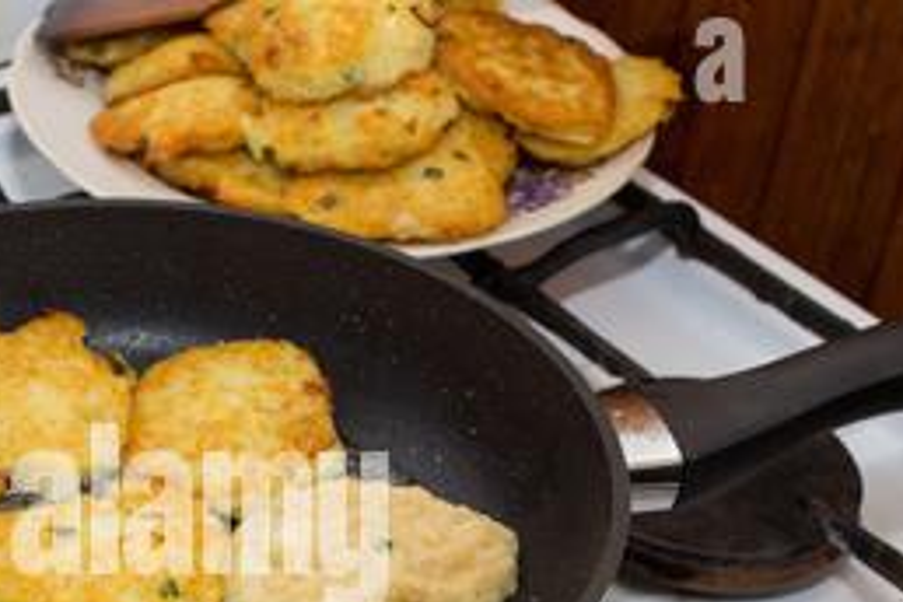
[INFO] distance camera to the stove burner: 94.4cm
